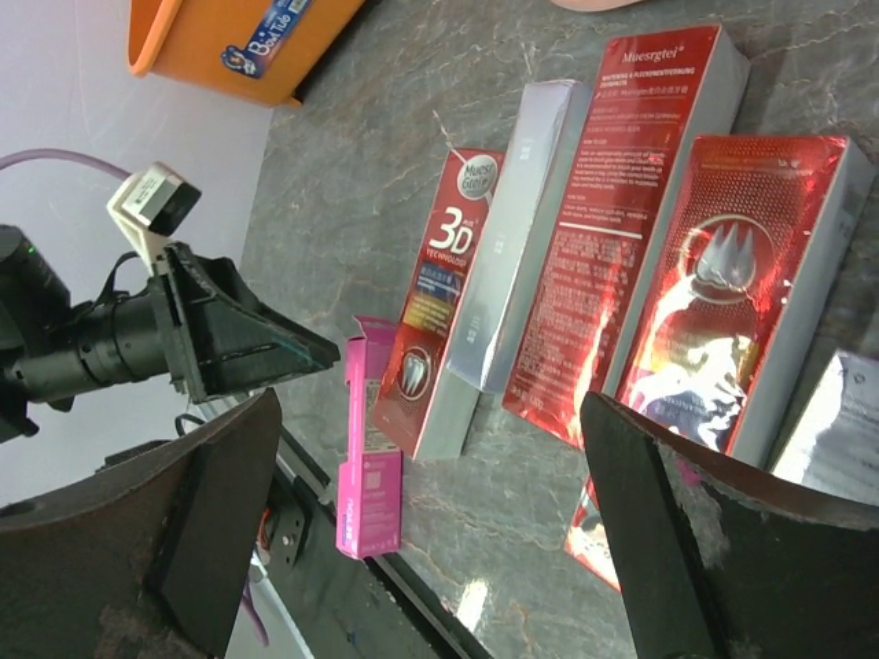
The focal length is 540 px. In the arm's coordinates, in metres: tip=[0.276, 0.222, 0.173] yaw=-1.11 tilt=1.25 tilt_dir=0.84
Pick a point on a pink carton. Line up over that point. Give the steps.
Pink carton: pixel (371, 477)
Going straight down, the gripper lands at: (685, 421)
Error right in the picture ≈ -0.223 m
Error up in the picture ≈ -0.032 m
Picture right, in the arm's axes = (cos(yaw), sin(yaw)) = (cos(-1.11), sin(-1.11)) = (0.445, -0.896)
Picture up, in the arm's axes = (-sin(yaw), cos(yaw)) = (0.896, 0.445)
Move = error right * picture right + error up * picture up = -0.223 * (0.445, -0.896) + (-0.032) * (0.896, 0.445) = (-0.128, 0.186) m
Goal = tip + move = (0.276, 0.222) + (-0.128, 0.186) = (0.148, 0.408) m
Distance to move = sqrt((-0.128)^2 + 0.186^2) = 0.226 m
Already lined up (within 0.02 m)? 0.226 >= 0.02, so no
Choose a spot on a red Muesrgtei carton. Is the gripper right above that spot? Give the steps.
Red Muesrgtei carton: pixel (669, 88)
Going straight down, the gripper lands at: (685, 421)
Error right in the picture ≈ 0.028 m (measured in the arm's xy plane; from this camera angle, the point appears left of the landing spot)
Error up in the picture ≈ 0.142 m
Picture right, in the arm's axes = (cos(yaw), sin(yaw)) = (cos(-1.11), sin(-1.11)) = (0.445, -0.896)
Picture up, in the arm's axes = (-sin(yaw), cos(yaw)) = (0.896, 0.445)
Move = error right * picture right + error up * picture up = 0.028 * (0.445, -0.896) + 0.142 * (0.896, 0.445) = (0.140, 0.038) m
Goal = tip + move = (0.276, 0.222) + (0.140, 0.038) = (0.416, 0.260) m
Distance to move = sqrt(0.140^2 + 0.038^2) = 0.145 m
Lined up (within 0.02 m)? 0.145 >= 0.02, so no
